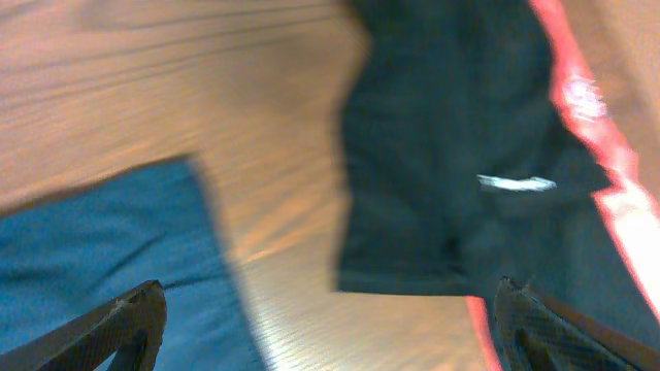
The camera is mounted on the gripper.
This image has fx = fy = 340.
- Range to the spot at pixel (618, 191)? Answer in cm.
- Around 35.9 cm.
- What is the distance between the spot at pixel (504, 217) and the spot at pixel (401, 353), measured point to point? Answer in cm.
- Around 16.6 cm.
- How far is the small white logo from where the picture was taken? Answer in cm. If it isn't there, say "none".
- Around 32.9 cm.
